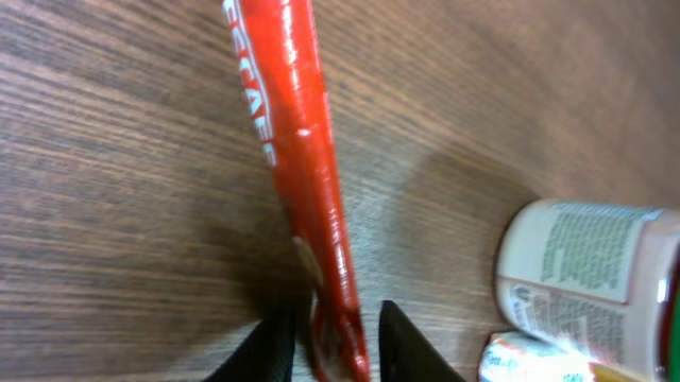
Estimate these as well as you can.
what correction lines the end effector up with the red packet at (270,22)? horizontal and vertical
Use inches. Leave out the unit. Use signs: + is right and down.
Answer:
[-0.7, -2.9]
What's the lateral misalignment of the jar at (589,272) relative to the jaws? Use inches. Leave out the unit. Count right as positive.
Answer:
3.7
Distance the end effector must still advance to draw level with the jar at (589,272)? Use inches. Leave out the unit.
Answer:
1.2
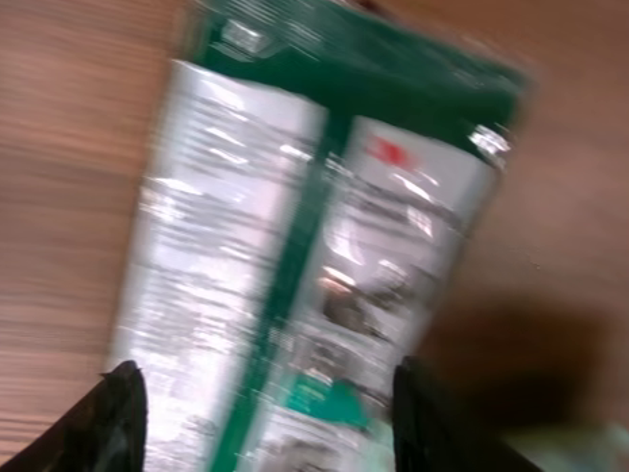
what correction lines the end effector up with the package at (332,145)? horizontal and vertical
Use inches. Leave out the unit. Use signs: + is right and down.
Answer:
[0.9, -0.9]
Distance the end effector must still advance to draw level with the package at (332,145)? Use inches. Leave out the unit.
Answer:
4.4
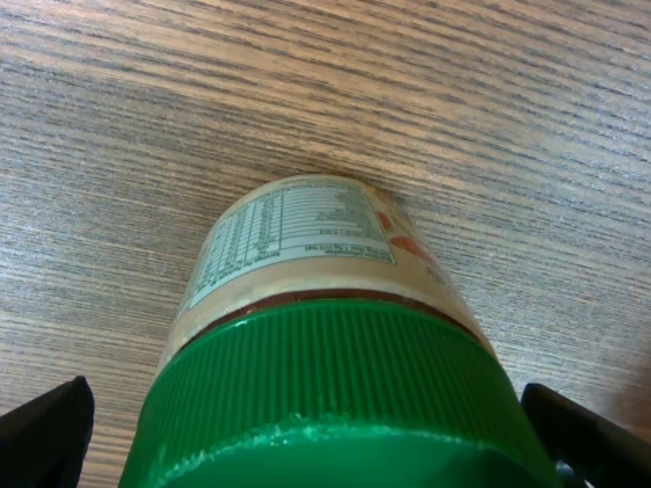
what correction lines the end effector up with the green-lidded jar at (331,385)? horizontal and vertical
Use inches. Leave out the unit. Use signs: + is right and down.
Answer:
[0.1, -1.3]
